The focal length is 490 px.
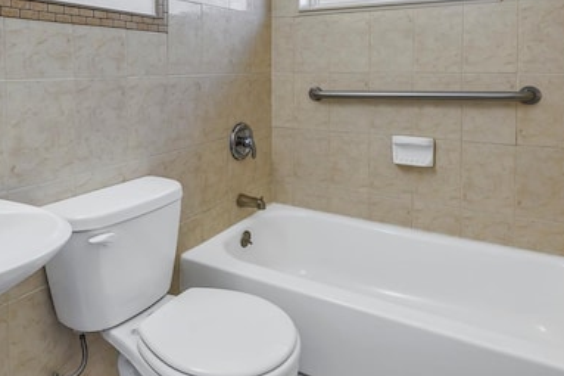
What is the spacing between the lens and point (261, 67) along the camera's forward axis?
2.49 m

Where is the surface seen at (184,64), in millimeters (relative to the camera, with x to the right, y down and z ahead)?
(-399, -506, 1925)

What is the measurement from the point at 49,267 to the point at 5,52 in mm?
639

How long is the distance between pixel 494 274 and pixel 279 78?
1378 millimetres

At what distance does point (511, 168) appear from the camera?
2.19 meters

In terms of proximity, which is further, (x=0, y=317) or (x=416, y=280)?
(x=416, y=280)

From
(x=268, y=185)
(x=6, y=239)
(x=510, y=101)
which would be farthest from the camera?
(x=268, y=185)

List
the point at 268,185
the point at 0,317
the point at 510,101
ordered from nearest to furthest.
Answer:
1. the point at 0,317
2. the point at 510,101
3. the point at 268,185

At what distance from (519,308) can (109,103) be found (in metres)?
1.85

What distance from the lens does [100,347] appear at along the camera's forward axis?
171 centimetres

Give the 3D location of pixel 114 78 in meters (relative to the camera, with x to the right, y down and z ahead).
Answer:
(-0.58, -0.38, 1.61)

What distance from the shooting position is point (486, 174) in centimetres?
224

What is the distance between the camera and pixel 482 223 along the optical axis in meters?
2.28

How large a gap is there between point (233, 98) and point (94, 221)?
1.11 metres

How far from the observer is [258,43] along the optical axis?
2441 mm

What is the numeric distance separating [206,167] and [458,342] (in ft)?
3.85

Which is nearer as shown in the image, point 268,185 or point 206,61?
point 206,61

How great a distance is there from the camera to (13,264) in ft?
2.81

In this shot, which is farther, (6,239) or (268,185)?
(268,185)

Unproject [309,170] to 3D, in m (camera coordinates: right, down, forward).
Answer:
(0.14, -0.10, 2.61)

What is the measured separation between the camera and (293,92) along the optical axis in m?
2.57

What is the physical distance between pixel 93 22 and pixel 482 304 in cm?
194

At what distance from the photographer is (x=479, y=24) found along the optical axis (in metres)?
2.13
